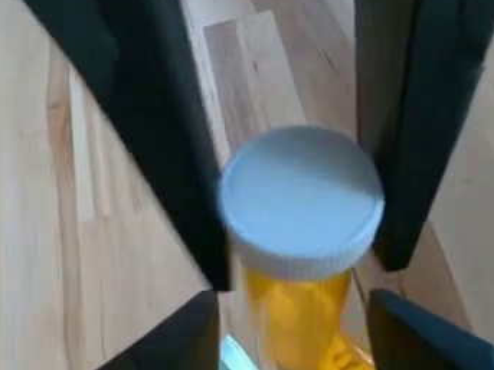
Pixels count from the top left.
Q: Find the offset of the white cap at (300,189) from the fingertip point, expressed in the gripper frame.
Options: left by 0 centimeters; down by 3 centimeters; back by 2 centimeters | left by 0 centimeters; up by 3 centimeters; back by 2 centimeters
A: left by 0 centimeters; up by 3 centimeters; back by 2 centimeters
